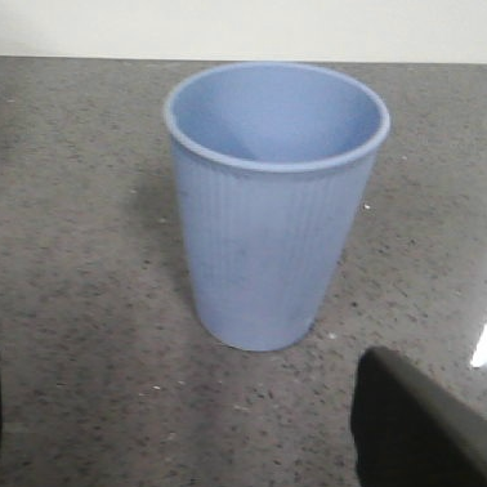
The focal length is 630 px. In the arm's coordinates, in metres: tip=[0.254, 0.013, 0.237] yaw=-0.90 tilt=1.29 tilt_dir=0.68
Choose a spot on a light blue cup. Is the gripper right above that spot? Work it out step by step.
Light blue cup: at (276, 141)
Spot straight below the gripper: below the image
Error right in the image ≈ 0.040 m
Error up in the image ≈ 0.161 m
Image right, in the arm's axes = (cos(yaw), sin(yaw)) = (cos(-0.90), sin(-0.90)) = (0.622, -0.783)
Image up, in the arm's axes = (-sin(yaw), cos(yaw)) = (0.783, 0.622)
Move = error right * image right + error up * image up = 0.040 * (0.622, -0.783) + 0.161 * (0.783, 0.622) = (0.151, 0.069) m
Goal = tip + move = (0.254, 0.013) + (0.151, 0.069) = (0.405, 0.082) m
Distance to move = sqrt(0.151^2 + 0.069^2) = 0.166 m
Lined up (within 0.02 m)? 0.166 >= 0.02, so no
